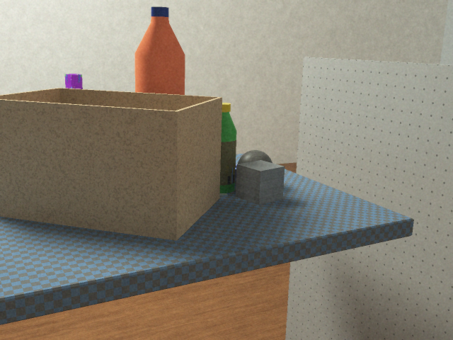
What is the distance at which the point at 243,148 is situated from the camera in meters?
4.88

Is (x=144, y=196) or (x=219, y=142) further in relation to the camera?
(x=219, y=142)

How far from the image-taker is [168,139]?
630 mm

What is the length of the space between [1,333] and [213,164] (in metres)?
1.66

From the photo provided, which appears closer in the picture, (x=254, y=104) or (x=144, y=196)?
(x=144, y=196)

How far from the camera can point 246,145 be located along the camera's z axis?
4.89 metres

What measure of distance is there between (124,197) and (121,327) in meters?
1.58

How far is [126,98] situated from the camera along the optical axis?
84.6cm

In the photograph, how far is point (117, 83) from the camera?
4216 mm

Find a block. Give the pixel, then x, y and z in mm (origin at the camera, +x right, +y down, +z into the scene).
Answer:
(260, 182), at (54, 20, 810)

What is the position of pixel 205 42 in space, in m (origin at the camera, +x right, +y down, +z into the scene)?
(-0.186, -1.132, 4.468)

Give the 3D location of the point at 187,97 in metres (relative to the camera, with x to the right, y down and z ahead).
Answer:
(-0.063, -0.118, 0.816)

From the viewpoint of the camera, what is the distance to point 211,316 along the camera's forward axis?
2.20 metres

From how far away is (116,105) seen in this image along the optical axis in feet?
2.80

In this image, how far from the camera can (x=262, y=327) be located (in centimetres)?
212.1

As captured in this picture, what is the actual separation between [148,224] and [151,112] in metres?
0.15

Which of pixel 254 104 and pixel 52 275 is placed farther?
pixel 254 104

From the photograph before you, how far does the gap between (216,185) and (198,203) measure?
0.09 meters
